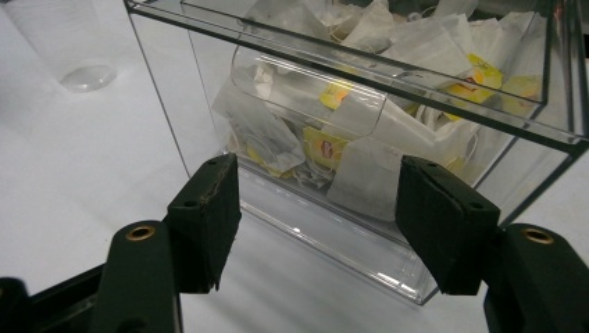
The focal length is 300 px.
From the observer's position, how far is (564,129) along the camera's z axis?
7.0 centimetres

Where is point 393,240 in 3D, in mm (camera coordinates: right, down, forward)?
(57, 42, 172)

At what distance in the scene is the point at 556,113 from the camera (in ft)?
0.254

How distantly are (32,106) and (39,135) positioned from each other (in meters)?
0.045

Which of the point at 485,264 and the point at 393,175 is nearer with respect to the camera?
the point at 485,264

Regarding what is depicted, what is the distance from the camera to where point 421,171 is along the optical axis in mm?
87

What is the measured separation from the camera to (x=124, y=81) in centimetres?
28.2

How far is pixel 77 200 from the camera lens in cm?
19.1

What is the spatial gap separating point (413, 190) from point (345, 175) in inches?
2.62

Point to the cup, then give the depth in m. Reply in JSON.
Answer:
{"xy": [71, 42], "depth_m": 0.235}

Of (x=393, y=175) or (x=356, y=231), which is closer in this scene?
(x=393, y=175)

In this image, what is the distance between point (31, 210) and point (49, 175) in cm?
2.9

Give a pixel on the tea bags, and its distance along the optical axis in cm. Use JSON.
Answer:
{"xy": [361, 172], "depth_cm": 14.7}

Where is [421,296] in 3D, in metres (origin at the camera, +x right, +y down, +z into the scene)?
(0.064, 0.065, 0.150)

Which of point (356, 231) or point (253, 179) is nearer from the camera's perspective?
point (356, 231)

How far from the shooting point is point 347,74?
0.087 m

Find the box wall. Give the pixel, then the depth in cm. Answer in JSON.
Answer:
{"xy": [181, 104], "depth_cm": 15.1}

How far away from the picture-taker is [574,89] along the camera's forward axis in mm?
82

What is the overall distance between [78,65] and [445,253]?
0.298 metres

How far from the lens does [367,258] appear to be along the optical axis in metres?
0.167
